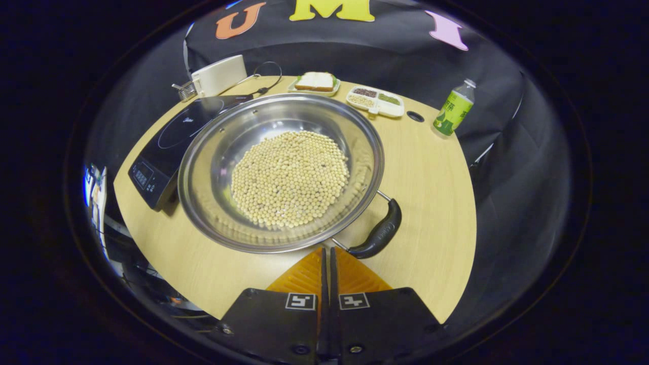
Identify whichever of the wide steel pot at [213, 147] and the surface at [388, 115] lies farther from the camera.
surface at [388, 115]
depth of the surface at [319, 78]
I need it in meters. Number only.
0.402
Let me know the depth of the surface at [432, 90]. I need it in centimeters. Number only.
46.5
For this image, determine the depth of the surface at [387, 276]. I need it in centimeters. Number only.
17.9
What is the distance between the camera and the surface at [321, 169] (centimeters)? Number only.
23.9
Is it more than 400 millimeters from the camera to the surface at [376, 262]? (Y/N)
N.
